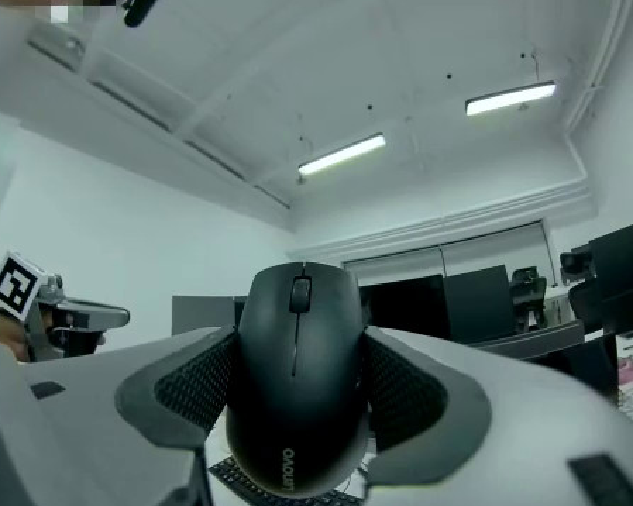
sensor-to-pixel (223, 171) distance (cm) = 298
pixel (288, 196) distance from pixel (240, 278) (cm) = 225
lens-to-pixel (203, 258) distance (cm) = 254
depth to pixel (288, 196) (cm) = 450
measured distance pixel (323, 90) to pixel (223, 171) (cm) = 192
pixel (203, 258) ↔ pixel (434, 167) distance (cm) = 384
